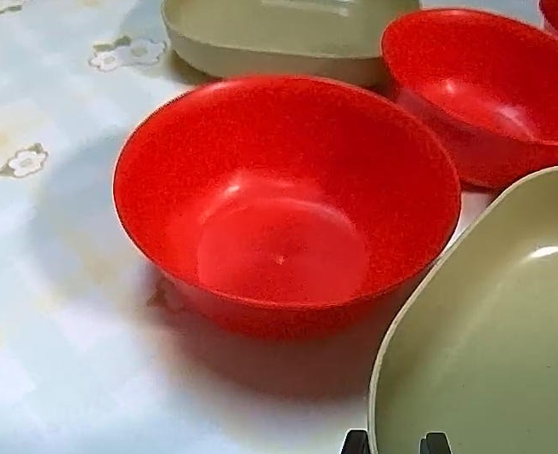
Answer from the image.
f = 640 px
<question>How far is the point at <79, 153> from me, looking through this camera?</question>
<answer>Roughly 0.275 m from the viewpoint.</answer>
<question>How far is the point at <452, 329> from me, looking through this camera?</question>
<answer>Roughly 0.176 m from the viewpoint.</answer>
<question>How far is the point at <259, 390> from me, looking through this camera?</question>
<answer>Roughly 0.195 m from the viewpoint.</answer>
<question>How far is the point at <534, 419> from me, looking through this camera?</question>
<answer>Roughly 0.163 m from the viewpoint.</answer>
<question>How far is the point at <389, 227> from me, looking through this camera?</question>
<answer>Roughly 0.225 m from the viewpoint.</answer>
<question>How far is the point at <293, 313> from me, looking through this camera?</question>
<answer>Roughly 0.176 m from the viewpoint.</answer>
